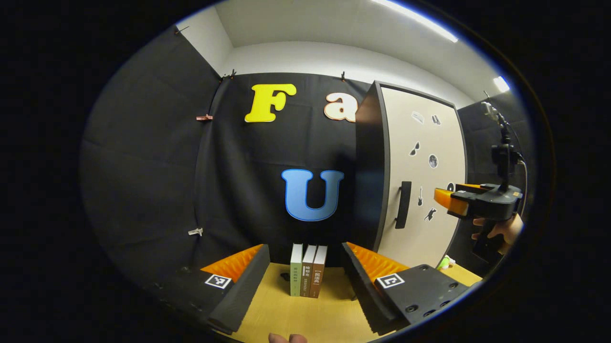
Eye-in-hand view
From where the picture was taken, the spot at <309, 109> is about 0.82 m away.
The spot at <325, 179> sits 0.80 m from the camera.
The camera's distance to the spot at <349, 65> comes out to 0.85 m.
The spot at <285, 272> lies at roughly 0.69 m from the camera.
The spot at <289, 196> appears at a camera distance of 0.79 m.
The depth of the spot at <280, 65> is 0.83 m.
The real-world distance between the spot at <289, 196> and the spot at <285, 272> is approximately 0.51 m.
